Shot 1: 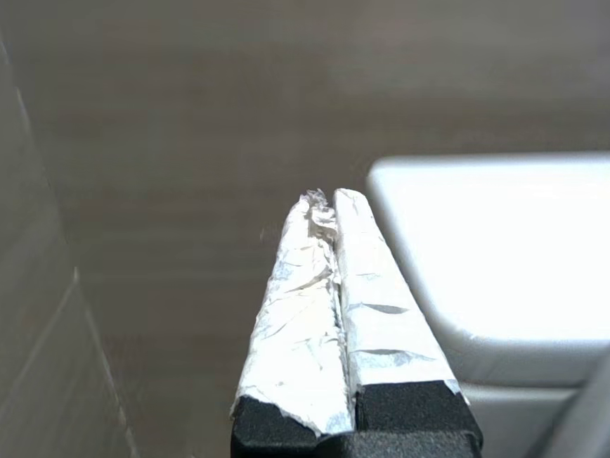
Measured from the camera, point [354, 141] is 43 centimetres away.
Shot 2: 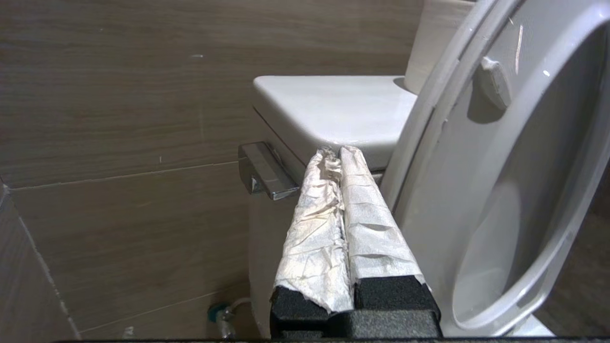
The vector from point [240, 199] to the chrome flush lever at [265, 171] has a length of 34 centimetres.
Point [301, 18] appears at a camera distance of 45 centimetres.
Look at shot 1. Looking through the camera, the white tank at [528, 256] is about 22 centimetres away.
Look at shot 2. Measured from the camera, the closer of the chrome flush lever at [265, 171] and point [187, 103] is the chrome flush lever at [265, 171].
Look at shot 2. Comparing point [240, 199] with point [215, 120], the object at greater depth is point [240, 199].
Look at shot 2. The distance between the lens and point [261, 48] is 45 centimetres.
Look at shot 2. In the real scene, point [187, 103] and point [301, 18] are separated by 20 centimetres, point to point.
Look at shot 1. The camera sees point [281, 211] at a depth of 46 centimetres.
